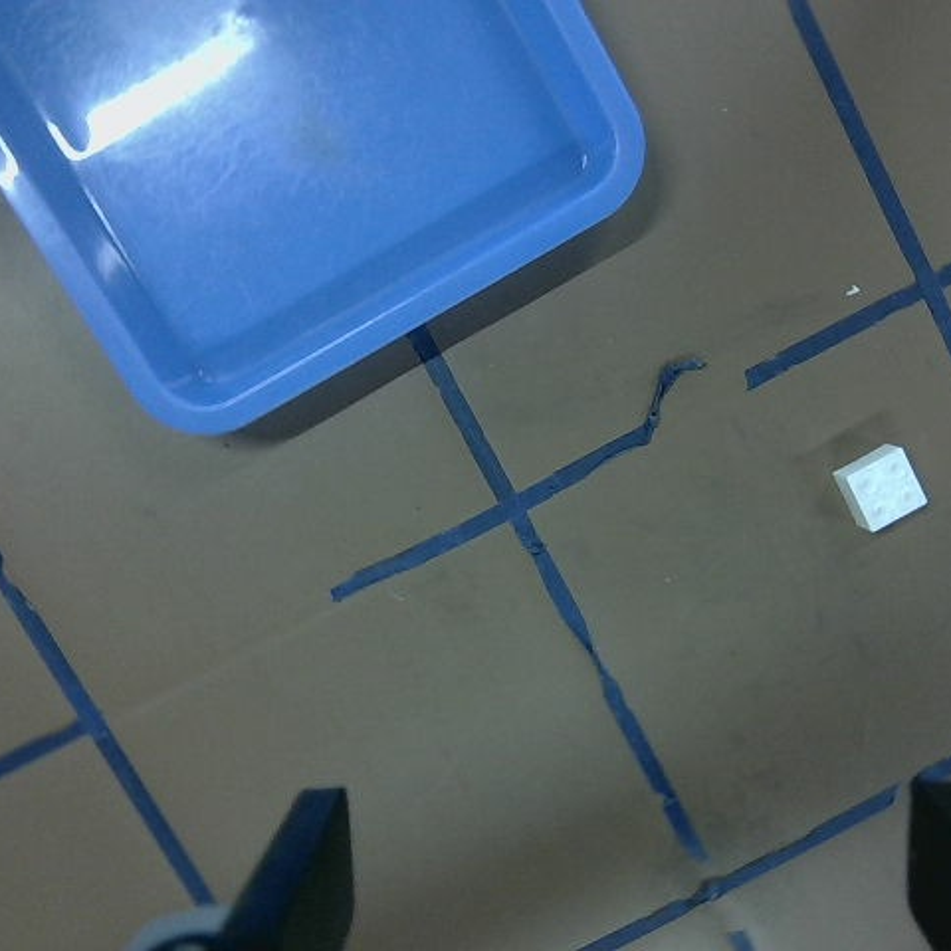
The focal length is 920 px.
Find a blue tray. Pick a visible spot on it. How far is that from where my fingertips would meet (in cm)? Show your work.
Where the fingertips would meet: at (624, 807), depth ≈ 16.0 cm
Blue tray: at (260, 187), depth ≈ 44.0 cm
Ahead = object depth − fingertip depth = 44.0 − 16.0 = 28.0 cm
Right of the fingertips ≈ -15.3 cm
Down from the fingertips ≈ -19.6 cm
Distance = √(ahead² + right² + down²) = √(28.0² + (-15.3)² + (-19.6)²) = 37.4 cm
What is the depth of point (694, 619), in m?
0.48
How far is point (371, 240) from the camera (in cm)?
44.6
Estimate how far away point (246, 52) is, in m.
0.43
